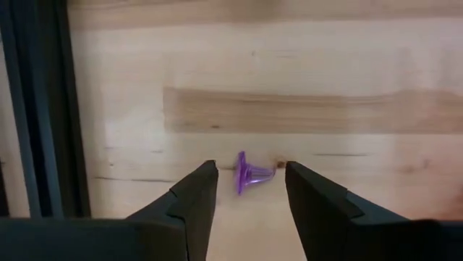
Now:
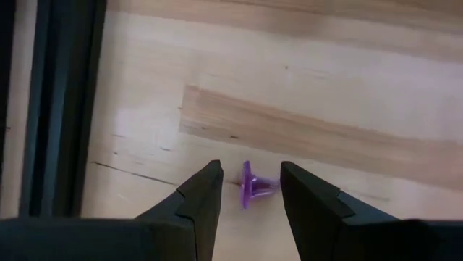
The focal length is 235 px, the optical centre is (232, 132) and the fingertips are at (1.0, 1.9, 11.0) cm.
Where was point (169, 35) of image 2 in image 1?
[138, 44]
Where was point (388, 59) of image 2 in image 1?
[345, 27]
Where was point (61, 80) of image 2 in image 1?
[43, 105]
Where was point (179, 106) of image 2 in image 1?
[161, 109]
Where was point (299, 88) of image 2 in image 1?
[268, 69]
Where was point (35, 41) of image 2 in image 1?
[8, 75]
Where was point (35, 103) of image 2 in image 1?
[25, 134]
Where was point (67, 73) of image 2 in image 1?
[47, 98]
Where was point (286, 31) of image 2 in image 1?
[248, 18]
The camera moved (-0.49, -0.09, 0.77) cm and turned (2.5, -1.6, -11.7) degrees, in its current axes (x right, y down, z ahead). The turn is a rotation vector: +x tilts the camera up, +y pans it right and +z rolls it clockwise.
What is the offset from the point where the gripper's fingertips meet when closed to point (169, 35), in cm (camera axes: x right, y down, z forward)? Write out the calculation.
Same point in image 1: (138, 44)
Lens distortion: small
With the camera's turn undone = (138, 44) rotated by (-2.5, 1.6, 11.7) degrees = (165, 40)
Parallax in y = 40 - 35 = 5 px, too small to triangulate
Depth by eye ≈ 11.7 cm
Right of the camera = (x - centre x) · depth / focal length = (169 - 232) · 11.7 / 235 = -3.1 cm
Down from the camera = (y - centre y) · depth / focal length = (35 - 132) · 11.7 / 235 = -4.8 cm
From the fingertips = (right, down, depth) - fingertips = (-3.1, -4.8, 11.7) - (1.0, 1.9, 11.0) = (-4.1, -6.7, 0.7) cm
If I closed now, would that point be between the fingertips? no
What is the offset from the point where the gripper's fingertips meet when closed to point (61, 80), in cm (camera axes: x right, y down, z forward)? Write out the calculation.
Same point in image 1: (43, 105)
Lens distortion: small
With the camera's turn undone = (43, 105) rotated by (-2.5, 1.6, 11.7) degrees = (63, 80)
Parallax in x = 63 - 61 = 2 px, too small to triangulate
Depth by eye ≈ 11.1 cm
Right of the camera = (x - centre x) · depth / focal length = (61 - 232) · 11.1 / 235 = -8.1 cm
Down from the camera = (y - centre y) · depth / focal length = (80 - 132) · 11.1 / 235 = -2.5 cm
From the fingertips = (right, down, depth) - fingertips = (-8.1, -2.5, 11.1) - (1.0, 1.9, 11.0) = (-9.1, -4.4, 0.1) cm
If I closed now, would that point be between the fingertips? no
